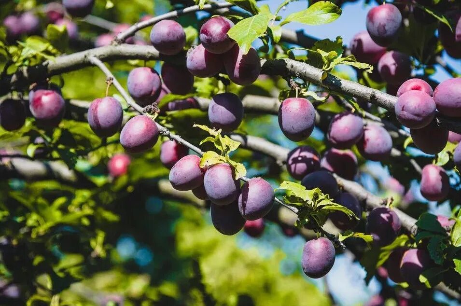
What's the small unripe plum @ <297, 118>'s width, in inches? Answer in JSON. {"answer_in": 1.3}
